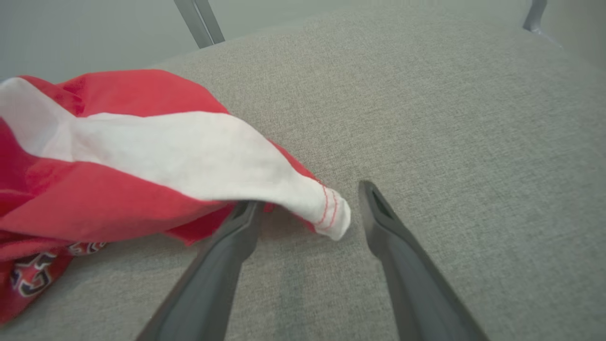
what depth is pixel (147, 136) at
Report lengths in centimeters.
10.4
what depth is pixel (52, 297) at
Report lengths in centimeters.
13.3
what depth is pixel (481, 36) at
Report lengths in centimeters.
22.4
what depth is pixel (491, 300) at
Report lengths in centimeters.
10.2
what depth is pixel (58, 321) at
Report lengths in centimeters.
12.5
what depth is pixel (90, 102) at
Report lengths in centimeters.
15.5
